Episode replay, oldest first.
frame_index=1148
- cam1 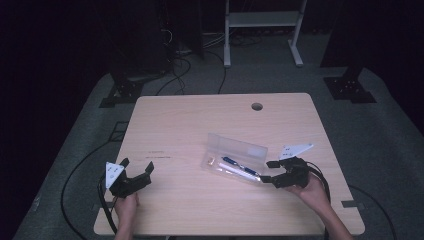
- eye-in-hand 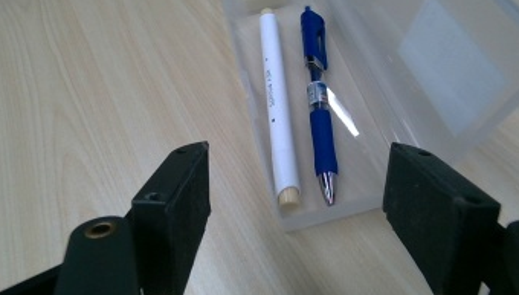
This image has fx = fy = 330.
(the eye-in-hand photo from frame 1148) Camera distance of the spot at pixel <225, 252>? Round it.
17 cm
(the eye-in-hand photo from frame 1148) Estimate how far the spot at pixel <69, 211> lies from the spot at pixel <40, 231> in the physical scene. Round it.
2 cm
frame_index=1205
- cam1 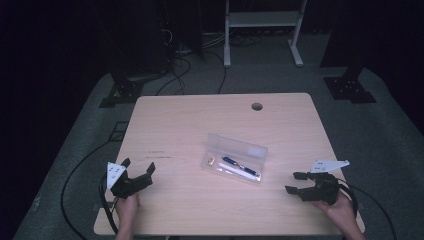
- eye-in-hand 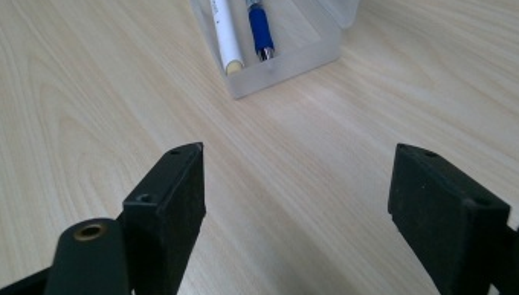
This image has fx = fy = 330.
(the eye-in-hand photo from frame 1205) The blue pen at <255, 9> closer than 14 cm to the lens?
no
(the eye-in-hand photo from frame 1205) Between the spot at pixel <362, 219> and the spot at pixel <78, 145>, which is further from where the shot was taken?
the spot at pixel <78, 145>
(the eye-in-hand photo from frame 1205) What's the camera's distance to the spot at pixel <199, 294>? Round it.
14 cm
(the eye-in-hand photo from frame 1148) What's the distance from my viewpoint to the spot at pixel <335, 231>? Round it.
16 cm
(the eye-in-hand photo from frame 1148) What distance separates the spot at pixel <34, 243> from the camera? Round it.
18 cm
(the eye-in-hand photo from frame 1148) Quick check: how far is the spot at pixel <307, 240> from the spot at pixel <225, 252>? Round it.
4 cm
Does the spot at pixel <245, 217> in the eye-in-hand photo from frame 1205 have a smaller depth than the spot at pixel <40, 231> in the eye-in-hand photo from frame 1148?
yes
